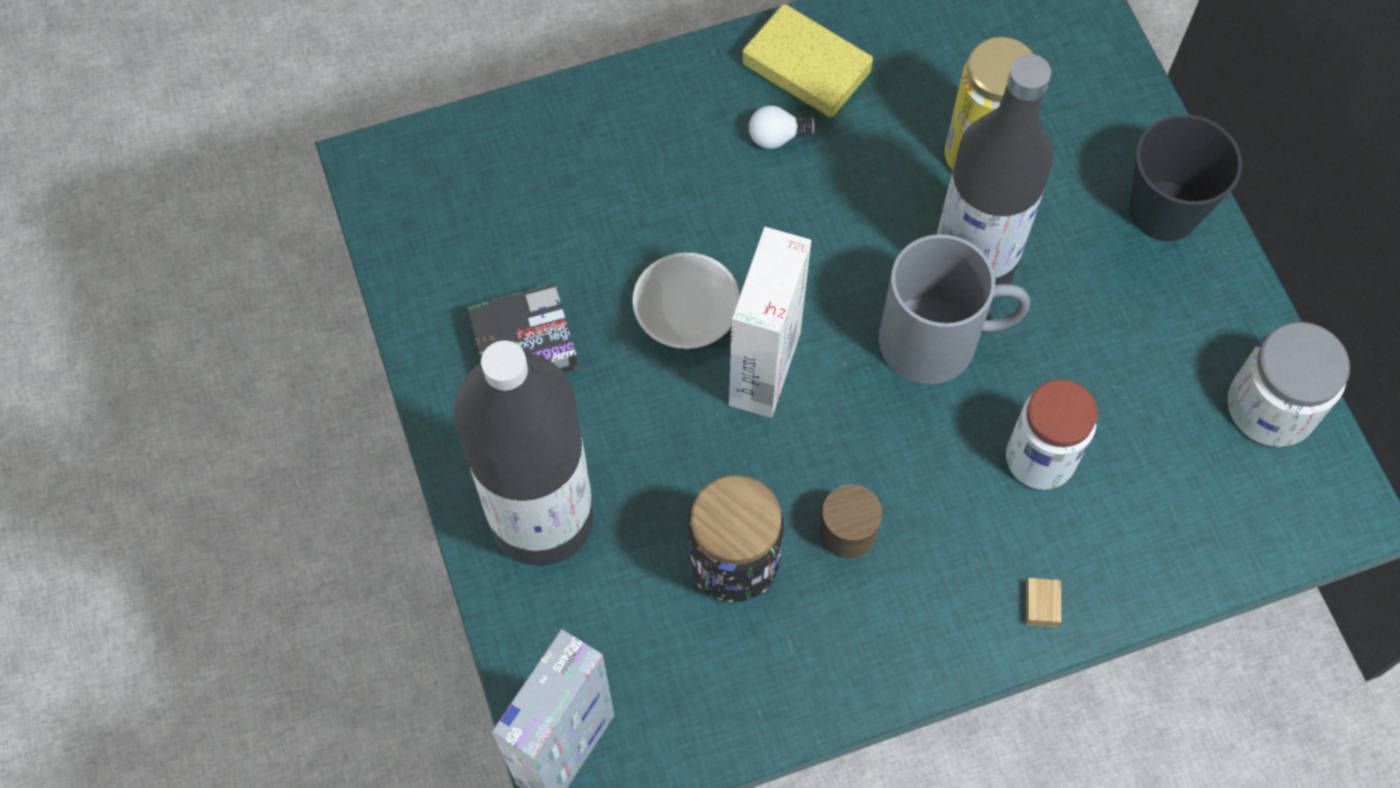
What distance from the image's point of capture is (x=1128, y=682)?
211.8cm

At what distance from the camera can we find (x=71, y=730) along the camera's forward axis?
209.6 centimetres

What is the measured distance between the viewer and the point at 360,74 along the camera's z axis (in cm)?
247.0

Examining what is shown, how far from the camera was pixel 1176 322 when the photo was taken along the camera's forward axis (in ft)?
5.12

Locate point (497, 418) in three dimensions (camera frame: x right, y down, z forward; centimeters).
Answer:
(-14.2, 1.7, 123.3)

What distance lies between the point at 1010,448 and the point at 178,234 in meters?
1.33

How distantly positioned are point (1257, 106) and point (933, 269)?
0.62 m

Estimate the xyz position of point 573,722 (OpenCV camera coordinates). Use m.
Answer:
(-0.092, 0.239, 1.283)

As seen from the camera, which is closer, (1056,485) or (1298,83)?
(1056,485)

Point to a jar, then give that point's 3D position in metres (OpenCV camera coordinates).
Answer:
(1288, 384), at (0.477, -0.008, 1.431)

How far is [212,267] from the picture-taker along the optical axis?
2347 mm

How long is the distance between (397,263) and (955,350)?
50.4 cm

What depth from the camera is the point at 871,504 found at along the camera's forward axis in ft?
4.73

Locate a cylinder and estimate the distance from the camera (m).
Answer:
[850,521], 1.436 m

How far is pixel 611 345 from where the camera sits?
1.55 m

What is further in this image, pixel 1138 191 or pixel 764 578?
pixel 1138 191

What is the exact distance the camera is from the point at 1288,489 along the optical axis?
4.909ft

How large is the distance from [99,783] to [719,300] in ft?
3.39
